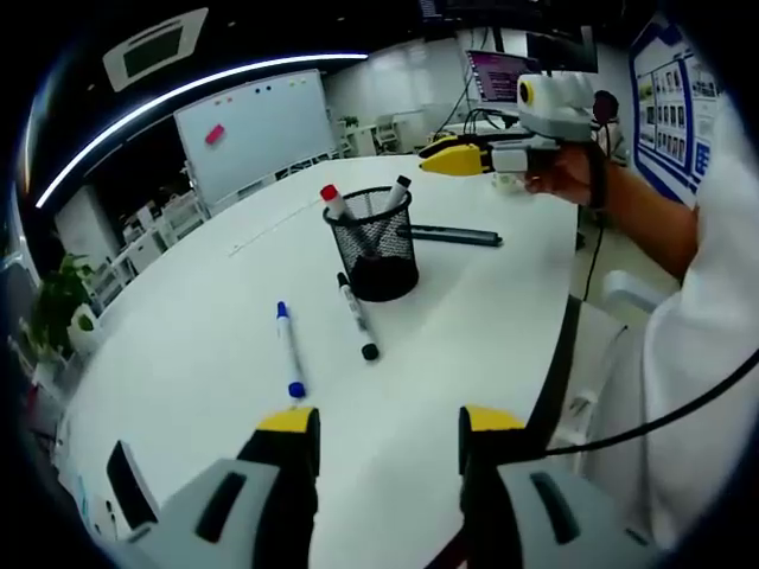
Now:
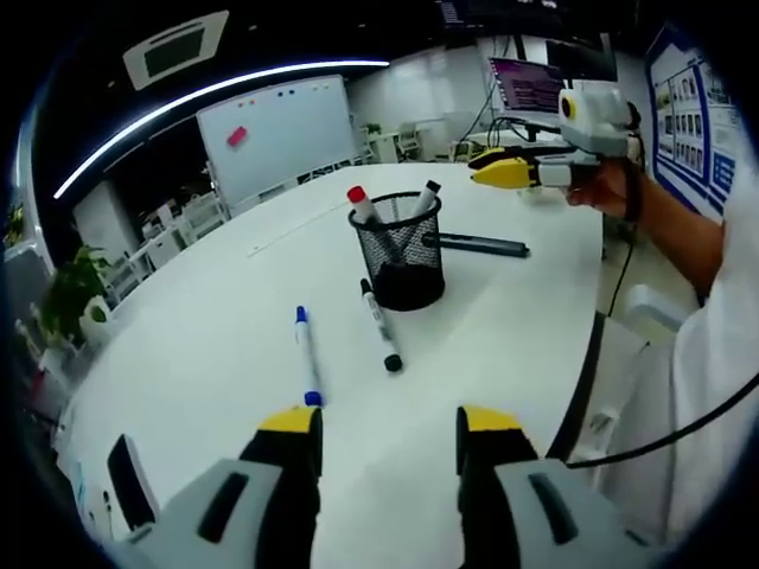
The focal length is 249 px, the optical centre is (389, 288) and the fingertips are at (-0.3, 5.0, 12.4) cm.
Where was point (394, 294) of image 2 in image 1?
[369, 286]
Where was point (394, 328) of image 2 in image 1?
[370, 319]
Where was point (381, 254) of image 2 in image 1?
[355, 248]
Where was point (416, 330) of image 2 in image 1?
[392, 319]
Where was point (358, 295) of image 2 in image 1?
[335, 288]
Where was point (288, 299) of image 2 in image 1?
[268, 295]
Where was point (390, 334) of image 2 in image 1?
[366, 324]
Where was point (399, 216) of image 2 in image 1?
[372, 210]
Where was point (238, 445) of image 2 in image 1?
[234, 445]
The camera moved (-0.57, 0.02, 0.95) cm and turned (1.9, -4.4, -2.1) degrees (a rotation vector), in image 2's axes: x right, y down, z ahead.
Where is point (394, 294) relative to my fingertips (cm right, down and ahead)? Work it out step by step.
In image 1: (369, 286)
Lens distortion: small
With the camera's turn undone = (369, 286) rotated by (-1.9, 4.4, 2.1) degrees = (388, 294)
Disparity in x = 388 - 394 = -6 px, too small to triangulate
Depth ≈ 24.4 cm
Right of the camera = (x - centre x) × depth / focal length = (394 - 389) × 24.4 / 249 = 0.5 cm
Down from the camera = (y - centre y) × depth / focal length = (294 - 288) × 24.4 / 249 = 0.6 cm
Offset = (right, down, depth) - fingertips = (0.5, 0.6, 24.4) - (-0.3, 5.0, 12.4) = (0.8, -4.4, 12.0) cm
If I closed now, would that point be between the fingertips? no
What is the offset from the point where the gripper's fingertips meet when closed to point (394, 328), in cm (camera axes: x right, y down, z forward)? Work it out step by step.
In image 1: (370, 319)
Lens distortion: small
With the camera's turn undone = (370, 319) rotated by (-1.9, 4.4, 2.1) degrees = (388, 327)
Disparity in x = 388 - 394 = -6 px, too small to triangulate
Depth ≈ 23.7 cm
Right of the camera = (x - centre x) × depth / focal length = (394 - 389) × 23.7 / 249 = 0.5 cm
Down from the camera = (y - centre y) × depth / focal length = (328 - 288) × 23.7 / 249 = 3.8 cm
Offset = (right, down, depth) - fingertips = (0.5, 3.8, 23.7) - (-0.3, 5.0, 12.4) = (0.8, -1.2, 11.3) cm
If I closed now, would that point be between the fingertips? no
